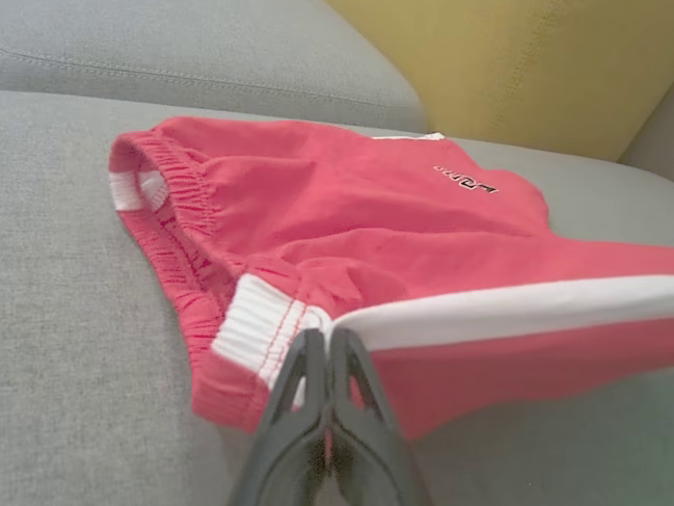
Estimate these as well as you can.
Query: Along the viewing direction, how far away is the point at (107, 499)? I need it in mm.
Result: Approximately 152 millimetres
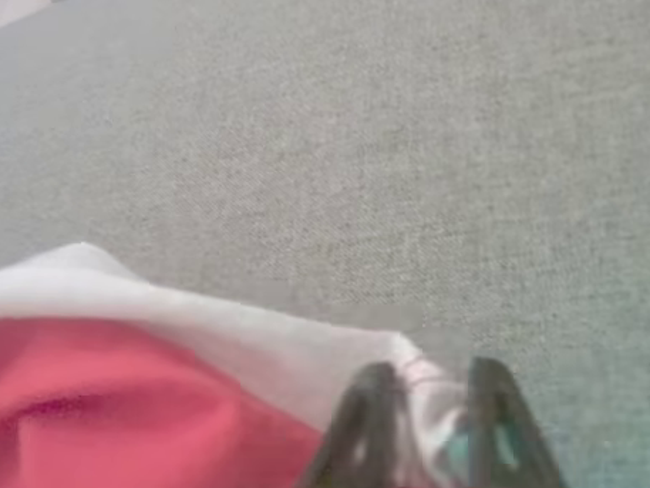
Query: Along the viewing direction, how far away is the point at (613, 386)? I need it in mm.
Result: Approximately 131 millimetres
